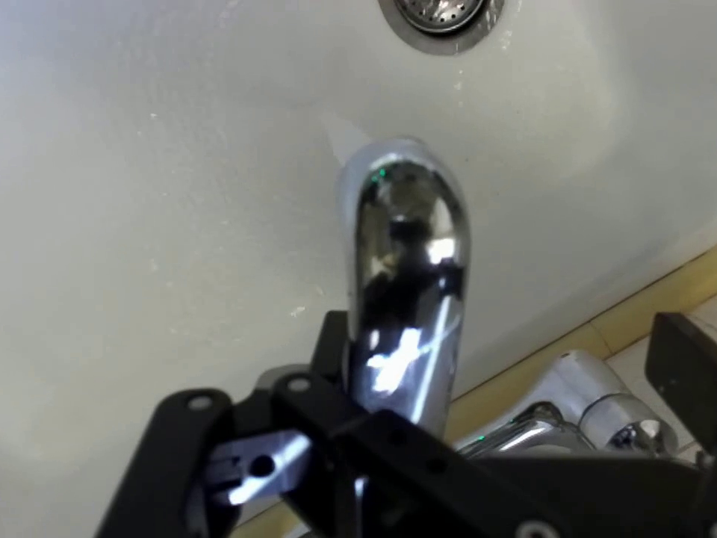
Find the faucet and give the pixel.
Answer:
(408, 291)

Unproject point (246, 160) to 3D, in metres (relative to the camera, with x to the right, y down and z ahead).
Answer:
(-0.094, -0.093, 0.475)

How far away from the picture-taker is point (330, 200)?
0.493 meters

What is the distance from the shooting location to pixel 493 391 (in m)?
0.377

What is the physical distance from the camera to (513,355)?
390 millimetres

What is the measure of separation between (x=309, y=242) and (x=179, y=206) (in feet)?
0.373

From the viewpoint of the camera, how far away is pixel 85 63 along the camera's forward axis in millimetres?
439

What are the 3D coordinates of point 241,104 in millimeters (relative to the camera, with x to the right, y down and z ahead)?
(-96, -136, 462)

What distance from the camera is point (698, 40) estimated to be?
0.395 m

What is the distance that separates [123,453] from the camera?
496mm

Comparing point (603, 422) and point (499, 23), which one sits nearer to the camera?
point (603, 422)

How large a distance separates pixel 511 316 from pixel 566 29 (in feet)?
0.859

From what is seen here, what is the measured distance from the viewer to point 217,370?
51.8cm

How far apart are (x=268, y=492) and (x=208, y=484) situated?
0.023 meters

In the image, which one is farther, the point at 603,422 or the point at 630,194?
the point at 630,194

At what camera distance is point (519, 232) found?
1.647ft

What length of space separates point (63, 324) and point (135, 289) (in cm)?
6.8

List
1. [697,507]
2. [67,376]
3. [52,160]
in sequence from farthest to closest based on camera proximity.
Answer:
[67,376] → [52,160] → [697,507]
